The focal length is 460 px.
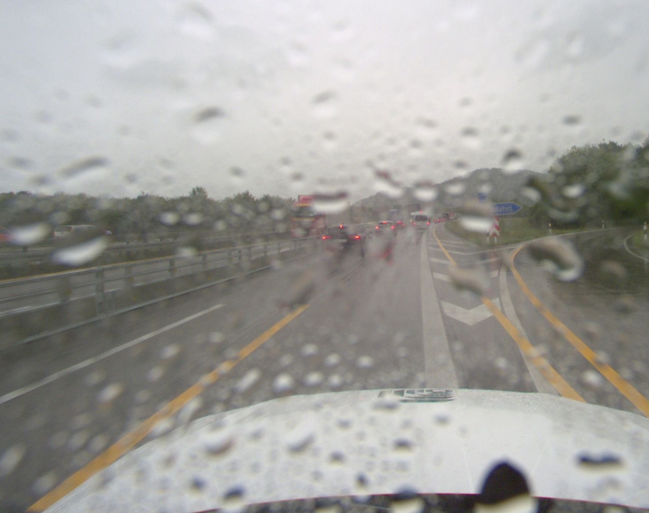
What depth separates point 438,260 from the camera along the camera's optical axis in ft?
92.0

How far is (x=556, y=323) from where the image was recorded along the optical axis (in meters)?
6.13

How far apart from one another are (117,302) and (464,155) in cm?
3090

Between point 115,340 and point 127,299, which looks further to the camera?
point 127,299

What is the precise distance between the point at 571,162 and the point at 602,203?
688 cm

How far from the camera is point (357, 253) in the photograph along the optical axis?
59.1ft

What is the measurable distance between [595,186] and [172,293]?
206 ft

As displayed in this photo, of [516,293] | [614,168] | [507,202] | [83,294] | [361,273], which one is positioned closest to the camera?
[83,294]

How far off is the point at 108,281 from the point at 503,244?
23.2m

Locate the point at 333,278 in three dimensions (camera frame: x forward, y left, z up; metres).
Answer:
(18.17, -0.51, -0.82)

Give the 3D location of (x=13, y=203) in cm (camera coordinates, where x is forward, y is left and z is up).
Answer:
(5496, 3174, 583)

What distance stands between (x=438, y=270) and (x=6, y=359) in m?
24.0

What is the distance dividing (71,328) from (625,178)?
228 feet

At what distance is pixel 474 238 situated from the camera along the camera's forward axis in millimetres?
27347

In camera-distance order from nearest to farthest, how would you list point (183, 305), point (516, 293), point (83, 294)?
point (83, 294), point (183, 305), point (516, 293)

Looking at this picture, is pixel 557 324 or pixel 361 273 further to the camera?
pixel 361 273

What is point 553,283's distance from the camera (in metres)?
25.5

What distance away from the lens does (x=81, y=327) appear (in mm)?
7807

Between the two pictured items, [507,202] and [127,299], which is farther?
[507,202]

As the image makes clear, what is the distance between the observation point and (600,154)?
60.0m

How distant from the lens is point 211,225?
10.8 m

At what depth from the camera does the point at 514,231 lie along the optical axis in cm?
2645

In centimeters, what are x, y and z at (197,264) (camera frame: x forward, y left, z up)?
(1212, 296, -15)
